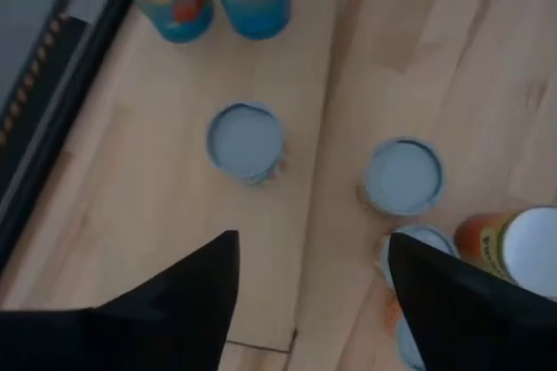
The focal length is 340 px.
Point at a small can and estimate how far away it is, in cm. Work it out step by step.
Pixel: (400, 189)
Edges: (367, 165), (442, 191)
Apparent size = √((442 − 367)² + (191 − 165)²) = 79 px
Physical size ≈ 6.3 cm
Distance from the camera = focal length × physical size ÷ apparent size = 340 × 6.3 ÷ 79 = 27.1 cm
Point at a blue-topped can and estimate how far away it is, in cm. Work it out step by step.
Pixel: (259, 16)
Edges: (230, 19), (289, 19)
Apparent size = 289 − 230 = 59 px
Physical size ≈ 5.8 cm
Distance from the camera = focal length × physical size ÷ apparent size = 340 × 5.8 ÷ 59 = 33.4 cm
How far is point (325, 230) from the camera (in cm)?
35.6
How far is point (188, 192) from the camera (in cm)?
33.0
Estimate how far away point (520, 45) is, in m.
0.361
